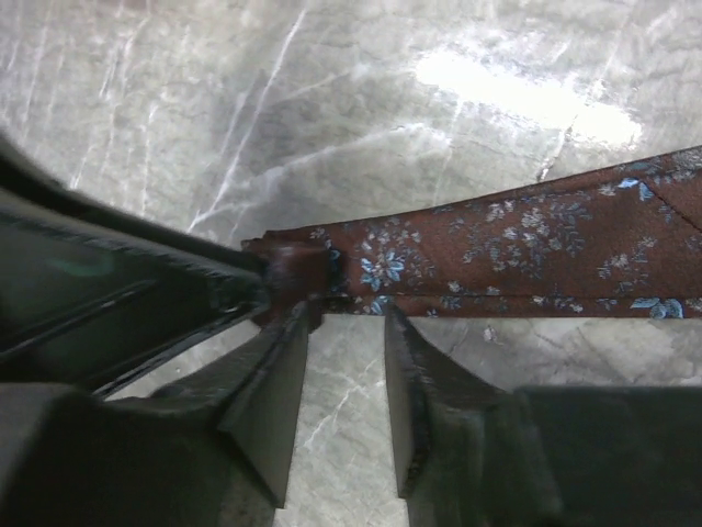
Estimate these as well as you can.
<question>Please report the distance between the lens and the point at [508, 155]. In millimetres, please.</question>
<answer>141</answer>
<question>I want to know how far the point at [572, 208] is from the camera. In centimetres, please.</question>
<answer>12.6</answer>
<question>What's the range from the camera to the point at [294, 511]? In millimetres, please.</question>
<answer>226</answer>
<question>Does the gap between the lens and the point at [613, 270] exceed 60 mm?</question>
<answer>yes</answer>
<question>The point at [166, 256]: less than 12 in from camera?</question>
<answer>yes</answer>
